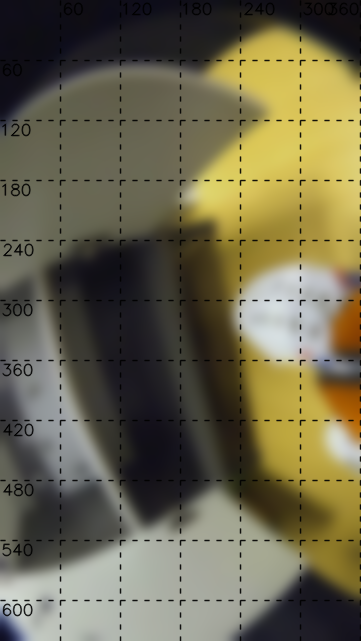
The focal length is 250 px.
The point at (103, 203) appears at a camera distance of 20.3 cm.
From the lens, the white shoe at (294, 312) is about 12.3 cm away.
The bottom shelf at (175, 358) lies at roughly 38.1 cm from the camera.
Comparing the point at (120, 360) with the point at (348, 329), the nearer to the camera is the point at (348, 329).
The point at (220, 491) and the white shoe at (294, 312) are 38.2 cm apart.
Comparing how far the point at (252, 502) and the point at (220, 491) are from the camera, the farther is the point at (252, 502).
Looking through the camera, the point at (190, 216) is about 46.0 cm away.
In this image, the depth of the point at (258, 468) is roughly 42.0 cm.
